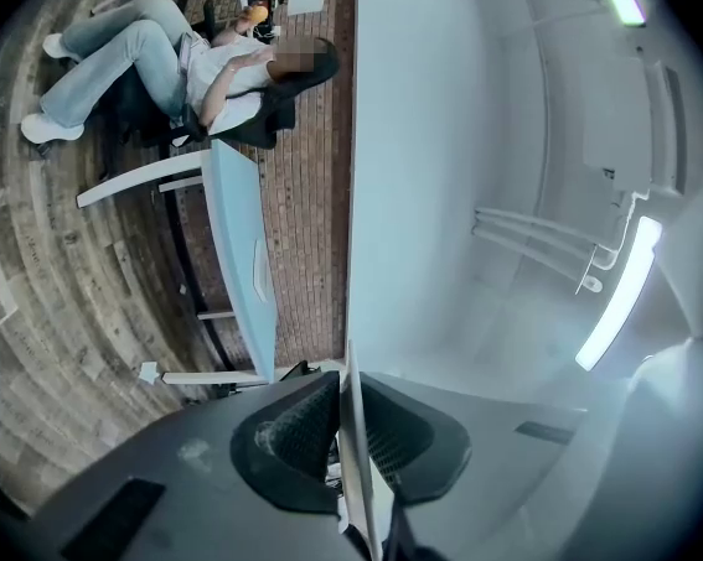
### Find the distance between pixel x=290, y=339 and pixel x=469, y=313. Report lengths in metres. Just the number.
2.30

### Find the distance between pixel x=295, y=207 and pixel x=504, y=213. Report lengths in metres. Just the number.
1.78

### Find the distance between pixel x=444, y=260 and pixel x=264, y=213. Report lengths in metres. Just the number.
1.71

